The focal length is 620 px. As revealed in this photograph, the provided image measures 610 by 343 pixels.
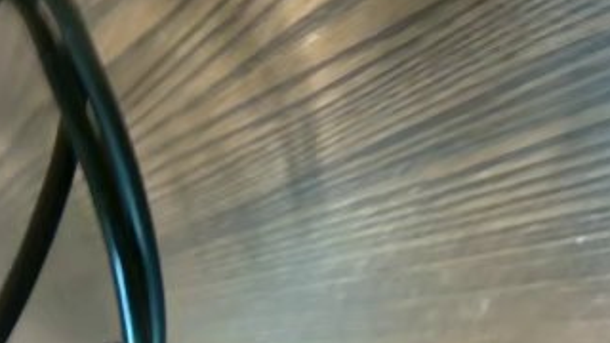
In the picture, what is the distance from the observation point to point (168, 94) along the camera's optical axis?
7.08 inches

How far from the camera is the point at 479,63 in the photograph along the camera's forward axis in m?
0.122

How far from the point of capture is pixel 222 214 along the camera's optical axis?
0.702ft

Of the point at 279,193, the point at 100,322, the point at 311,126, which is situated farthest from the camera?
the point at 100,322

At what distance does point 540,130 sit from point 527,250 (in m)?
0.040

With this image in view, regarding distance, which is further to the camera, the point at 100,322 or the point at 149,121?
the point at 100,322

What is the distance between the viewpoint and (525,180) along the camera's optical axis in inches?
5.44

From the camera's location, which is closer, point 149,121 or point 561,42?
point 561,42

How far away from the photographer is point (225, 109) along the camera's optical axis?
17.2 centimetres

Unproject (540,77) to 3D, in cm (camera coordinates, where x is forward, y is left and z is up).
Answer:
(11.8, -4.5, 1.8)

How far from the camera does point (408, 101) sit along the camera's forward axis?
13.8cm

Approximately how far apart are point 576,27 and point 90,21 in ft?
0.419

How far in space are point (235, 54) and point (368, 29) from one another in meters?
0.040

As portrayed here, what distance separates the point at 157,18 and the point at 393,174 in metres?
0.073

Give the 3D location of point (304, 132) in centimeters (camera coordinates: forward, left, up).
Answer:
(16.3, 0.0, 1.0)

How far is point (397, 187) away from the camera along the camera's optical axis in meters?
0.160

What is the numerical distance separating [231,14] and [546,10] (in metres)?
0.071

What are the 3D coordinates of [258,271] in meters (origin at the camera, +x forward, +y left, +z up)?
(0.230, 0.017, -0.037)

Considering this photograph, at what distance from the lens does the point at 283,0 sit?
13.5cm

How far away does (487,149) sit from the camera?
137mm

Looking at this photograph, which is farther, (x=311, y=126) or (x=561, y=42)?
(x=311, y=126)

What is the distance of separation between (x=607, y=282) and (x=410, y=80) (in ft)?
0.228

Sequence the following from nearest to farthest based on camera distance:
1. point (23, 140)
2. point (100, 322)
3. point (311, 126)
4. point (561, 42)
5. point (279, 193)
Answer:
point (561, 42) → point (311, 126) → point (279, 193) → point (23, 140) → point (100, 322)
